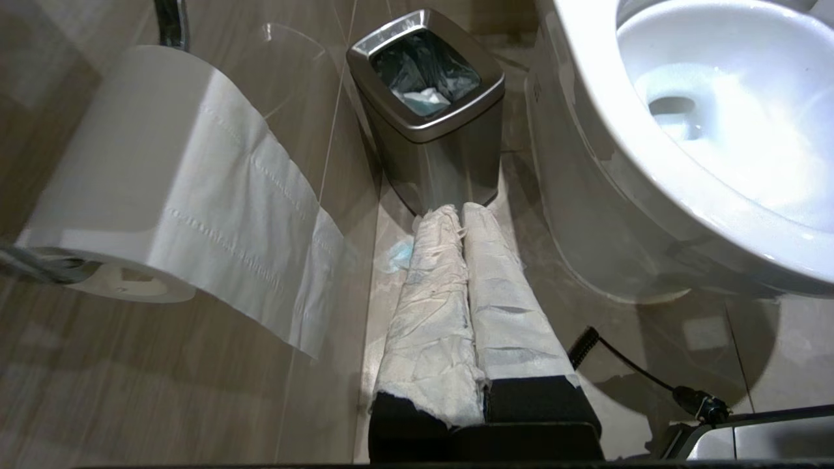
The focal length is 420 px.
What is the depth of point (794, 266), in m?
0.306
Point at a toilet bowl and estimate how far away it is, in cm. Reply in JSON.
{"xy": [717, 111], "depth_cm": 57.8}
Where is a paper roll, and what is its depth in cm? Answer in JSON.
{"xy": [163, 182], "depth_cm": 17.1}
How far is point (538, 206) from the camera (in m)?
0.843
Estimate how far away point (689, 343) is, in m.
0.689
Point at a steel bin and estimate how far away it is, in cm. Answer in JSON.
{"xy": [430, 124], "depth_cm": 56.9}
